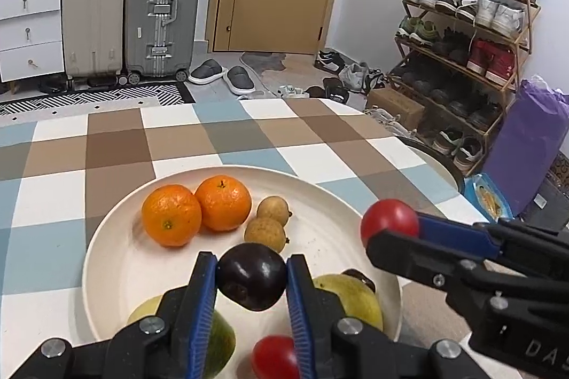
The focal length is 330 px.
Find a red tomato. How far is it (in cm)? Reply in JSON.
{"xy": [273, 355], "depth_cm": 17.5}
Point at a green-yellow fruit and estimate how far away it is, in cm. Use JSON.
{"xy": [359, 302], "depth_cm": 18.0}
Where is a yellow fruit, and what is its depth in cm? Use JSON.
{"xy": [273, 206], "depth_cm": 27.9}
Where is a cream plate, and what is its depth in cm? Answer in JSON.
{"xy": [127, 268], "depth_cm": 24.0}
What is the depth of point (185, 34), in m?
1.681
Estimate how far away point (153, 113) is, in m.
0.450
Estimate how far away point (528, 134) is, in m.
1.137
